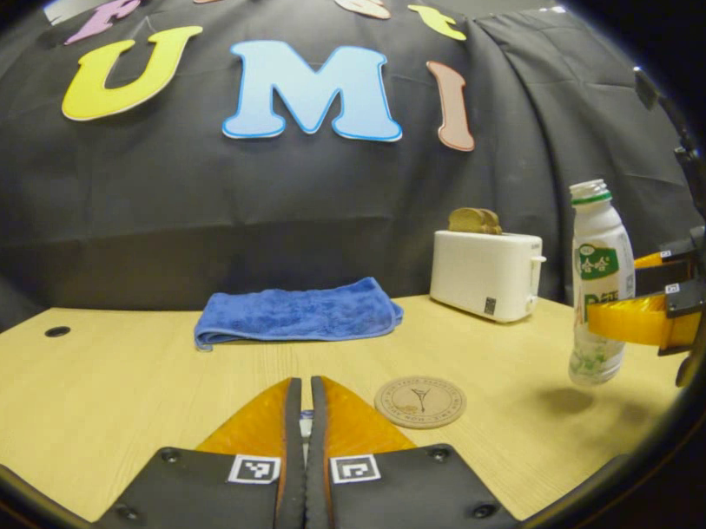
From the camera, how far is the spot at pixel 258,253? Measure in cm. Leave out the unit.
51
Tell me: the spot at pixel 91,346 or the spot at pixel 195,264, which is nearer the camera?
spot at pixel 91,346
If you stretched a string from the spot at pixel 180,408 straight to the spot at pixel 195,294, how long would it be? Measure in cm. Leave out the unit.
33
Next, the distance between the spot at pixel 453,436 and the spot at pixel 91,346. Measure in cm. Leave out the unit.
53
I want to know how far the spot at pixel 453,436 is from the camera. Measure in cm. Leave out the unit.
20
closer to camera: the spot at pixel 476,226 or the spot at pixel 180,408?
spot at pixel 180,408
Quick one: depth of the spot at pixel 195,294? Measure in cm. Leave out the unit.
49
